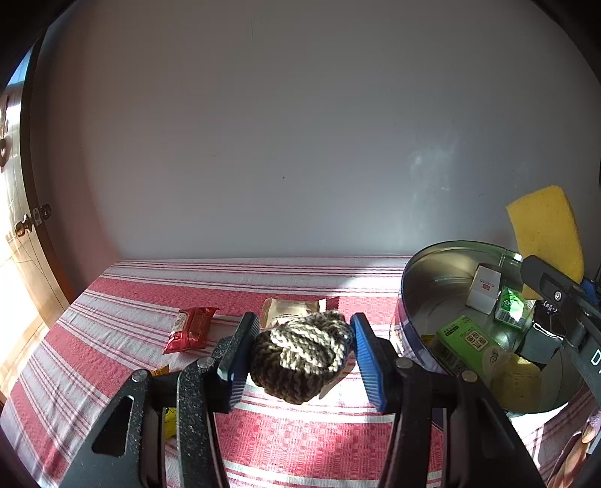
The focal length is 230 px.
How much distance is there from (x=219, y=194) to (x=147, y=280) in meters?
0.214

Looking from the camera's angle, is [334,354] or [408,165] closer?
[334,354]

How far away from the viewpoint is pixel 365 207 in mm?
344

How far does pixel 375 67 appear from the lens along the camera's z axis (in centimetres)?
23.0

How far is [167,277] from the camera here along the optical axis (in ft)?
1.202

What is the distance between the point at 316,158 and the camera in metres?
0.316

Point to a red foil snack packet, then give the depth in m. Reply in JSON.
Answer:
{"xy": [190, 329], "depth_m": 0.222}

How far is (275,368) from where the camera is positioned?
0.275 ft

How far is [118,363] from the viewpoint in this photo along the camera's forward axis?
0.645 ft

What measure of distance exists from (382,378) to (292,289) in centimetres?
25.1

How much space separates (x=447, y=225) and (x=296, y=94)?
320 millimetres

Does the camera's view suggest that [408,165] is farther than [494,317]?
Yes

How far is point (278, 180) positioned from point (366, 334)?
0.298 metres

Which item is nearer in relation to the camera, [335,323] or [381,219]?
[335,323]

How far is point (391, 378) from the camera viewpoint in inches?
2.70

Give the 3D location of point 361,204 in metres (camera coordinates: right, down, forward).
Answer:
(0.092, -0.084, 0.343)

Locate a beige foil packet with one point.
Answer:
[289, 312]

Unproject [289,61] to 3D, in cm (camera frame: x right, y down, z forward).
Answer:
(-1.8, -28.1, 24.1)

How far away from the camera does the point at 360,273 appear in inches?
13.27
